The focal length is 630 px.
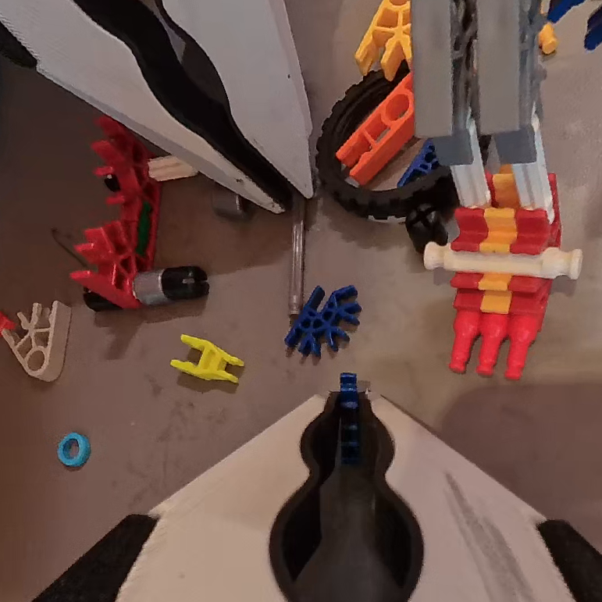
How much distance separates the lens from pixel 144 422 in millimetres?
180

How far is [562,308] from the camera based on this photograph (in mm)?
144

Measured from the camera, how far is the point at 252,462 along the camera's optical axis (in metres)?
0.106

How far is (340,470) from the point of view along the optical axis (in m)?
0.149

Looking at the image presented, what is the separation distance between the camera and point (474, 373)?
146 millimetres

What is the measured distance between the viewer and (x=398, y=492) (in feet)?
0.316

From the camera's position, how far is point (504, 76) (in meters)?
0.102

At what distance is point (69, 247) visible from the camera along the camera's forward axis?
0.716ft

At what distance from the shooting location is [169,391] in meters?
0.181

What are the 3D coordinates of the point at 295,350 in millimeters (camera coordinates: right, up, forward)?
(-1, -15, 169)
